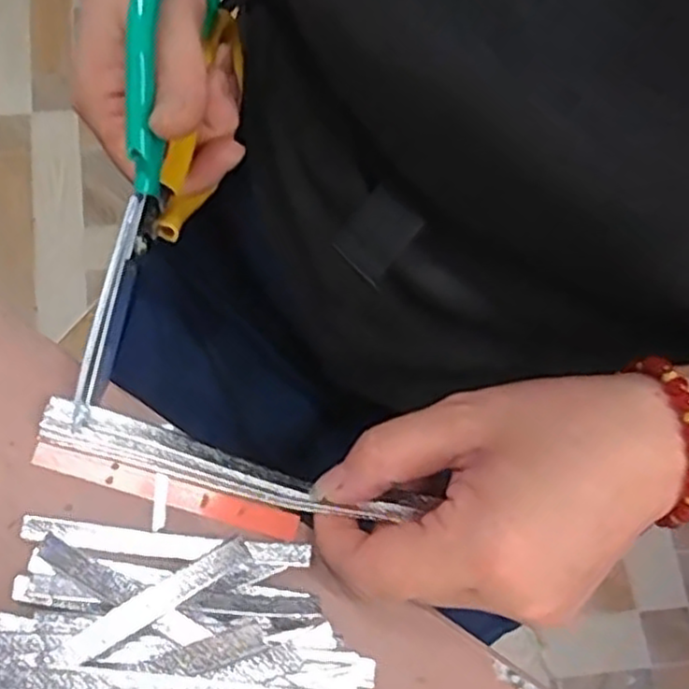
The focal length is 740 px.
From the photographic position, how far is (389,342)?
0.366 m

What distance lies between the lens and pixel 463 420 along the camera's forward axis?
0.246 metres

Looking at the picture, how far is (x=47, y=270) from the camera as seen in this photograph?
1.077 meters

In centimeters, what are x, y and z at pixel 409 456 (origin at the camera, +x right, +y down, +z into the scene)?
(2.1, 3.8, 24.6)

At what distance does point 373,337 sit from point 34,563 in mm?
194

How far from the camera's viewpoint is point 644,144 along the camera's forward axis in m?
0.235

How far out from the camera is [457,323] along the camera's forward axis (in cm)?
34.5

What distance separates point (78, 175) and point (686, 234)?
1.068 meters

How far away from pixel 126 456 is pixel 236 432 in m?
0.158

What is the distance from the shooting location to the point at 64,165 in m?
1.153

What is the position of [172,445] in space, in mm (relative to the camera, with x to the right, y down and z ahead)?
(-64, 38, 263)

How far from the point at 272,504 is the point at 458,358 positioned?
12.9cm

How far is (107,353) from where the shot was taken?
0.896 feet

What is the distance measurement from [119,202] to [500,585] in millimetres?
1030

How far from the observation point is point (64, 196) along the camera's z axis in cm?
112.9

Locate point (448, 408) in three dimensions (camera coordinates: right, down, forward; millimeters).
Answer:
(34, 22, 252)

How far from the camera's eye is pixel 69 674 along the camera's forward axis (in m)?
0.199
